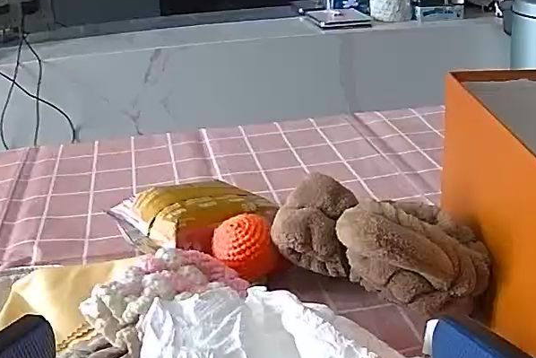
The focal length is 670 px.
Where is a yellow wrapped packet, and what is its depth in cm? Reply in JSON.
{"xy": [195, 210], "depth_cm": 44.1}
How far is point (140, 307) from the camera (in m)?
0.328
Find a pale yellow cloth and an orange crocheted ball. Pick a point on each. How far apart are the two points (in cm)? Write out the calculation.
Pale yellow cloth: pixel (52, 297), depth ≈ 39.7 cm
Orange crocheted ball: pixel (244, 243), depth ≈ 40.8 cm
Difference in the image plane ≈ 12.3 cm
Depth difference = 40.8 - 39.7 = 1.1 cm
Total distance = √(difference in the image plane² + depth difference²) = √(12.3² + 1.1²) = 12.3 cm
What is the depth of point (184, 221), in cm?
42.9
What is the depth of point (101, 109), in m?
1.686
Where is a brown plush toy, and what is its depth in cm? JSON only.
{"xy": [382, 241], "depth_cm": 33.9}
